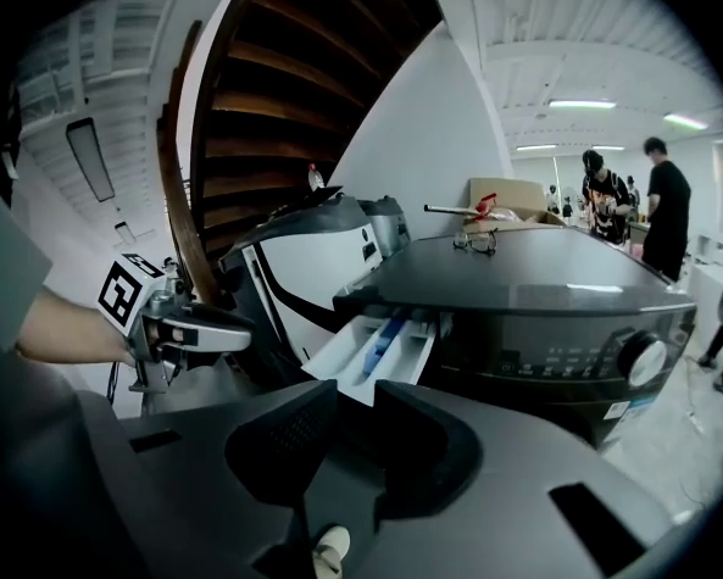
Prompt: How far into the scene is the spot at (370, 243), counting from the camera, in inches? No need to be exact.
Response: 30 inches

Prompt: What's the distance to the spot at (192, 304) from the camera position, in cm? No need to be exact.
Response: 20 centimetres

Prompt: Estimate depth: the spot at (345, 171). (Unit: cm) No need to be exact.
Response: 160 centimetres

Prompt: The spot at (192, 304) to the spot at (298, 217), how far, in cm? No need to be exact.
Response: 44 centimetres

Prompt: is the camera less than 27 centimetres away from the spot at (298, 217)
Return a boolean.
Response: false

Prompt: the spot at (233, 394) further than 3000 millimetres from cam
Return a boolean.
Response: false

